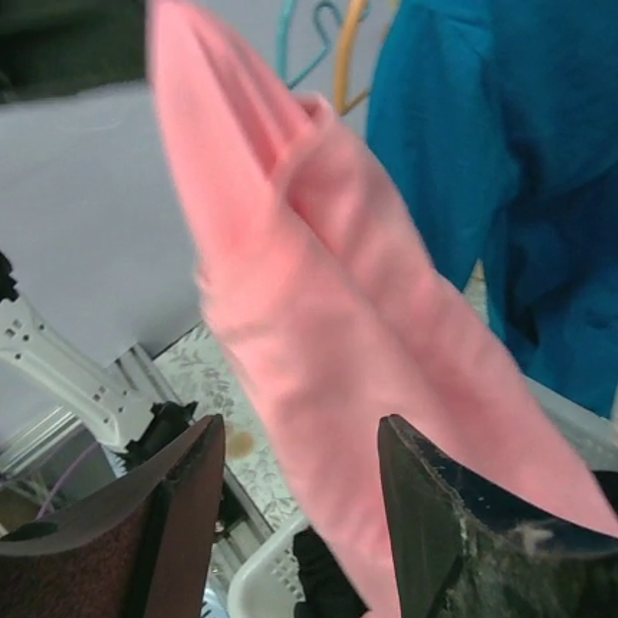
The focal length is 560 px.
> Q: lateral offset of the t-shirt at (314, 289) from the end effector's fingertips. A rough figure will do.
Right 4 mm
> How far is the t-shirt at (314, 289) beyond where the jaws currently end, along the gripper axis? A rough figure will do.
About 62 mm
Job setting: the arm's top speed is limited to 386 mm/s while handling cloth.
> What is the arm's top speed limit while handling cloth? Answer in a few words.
386 mm/s
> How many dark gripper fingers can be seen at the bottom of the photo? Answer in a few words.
Two fingers
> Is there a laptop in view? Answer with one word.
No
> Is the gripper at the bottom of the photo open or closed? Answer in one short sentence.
The gripper is open.
